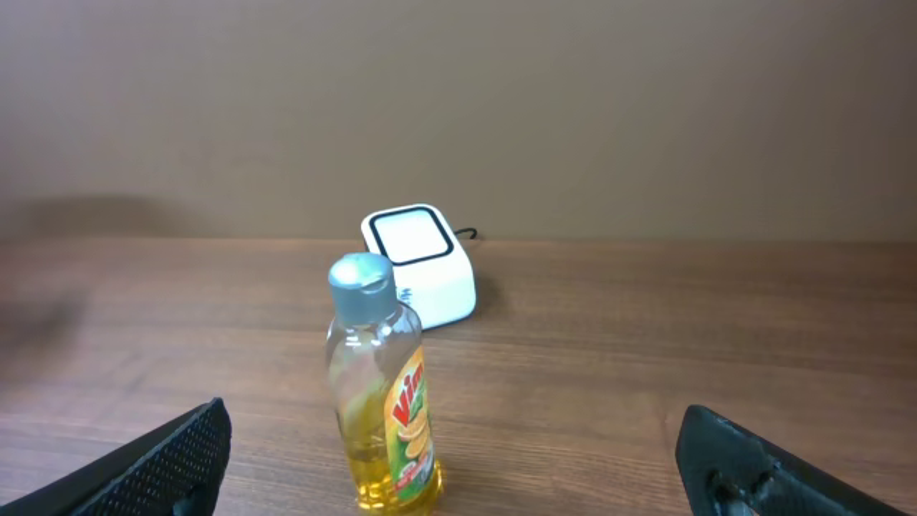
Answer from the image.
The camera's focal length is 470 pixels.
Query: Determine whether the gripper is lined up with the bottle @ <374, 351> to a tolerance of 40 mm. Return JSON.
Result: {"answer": false}
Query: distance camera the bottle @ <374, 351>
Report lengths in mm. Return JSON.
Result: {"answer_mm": 227}
